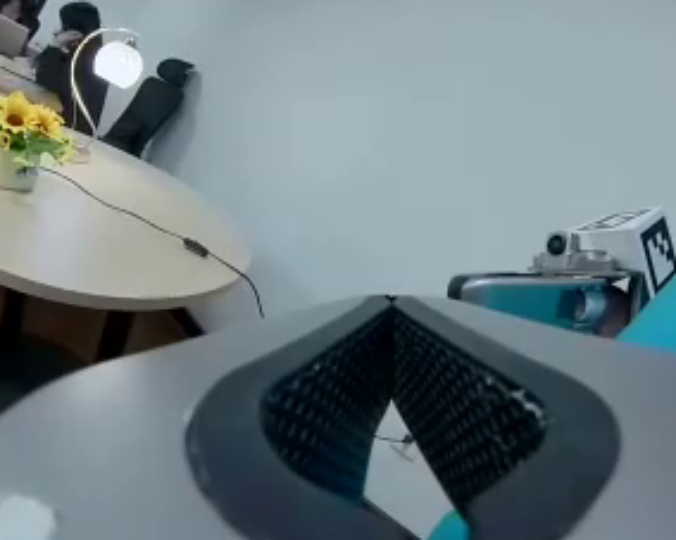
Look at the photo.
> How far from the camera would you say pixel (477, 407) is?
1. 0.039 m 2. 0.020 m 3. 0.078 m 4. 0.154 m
3. 0.078 m
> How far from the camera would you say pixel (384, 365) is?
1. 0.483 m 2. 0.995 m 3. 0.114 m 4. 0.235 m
3. 0.114 m
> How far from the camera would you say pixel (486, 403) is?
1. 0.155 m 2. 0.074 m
2. 0.074 m
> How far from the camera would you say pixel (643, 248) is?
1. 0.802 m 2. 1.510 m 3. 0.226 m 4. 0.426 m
3. 0.226 m
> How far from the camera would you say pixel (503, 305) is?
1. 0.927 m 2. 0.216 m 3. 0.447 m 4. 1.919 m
2. 0.216 m
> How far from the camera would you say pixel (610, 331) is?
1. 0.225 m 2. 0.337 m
1. 0.225 m
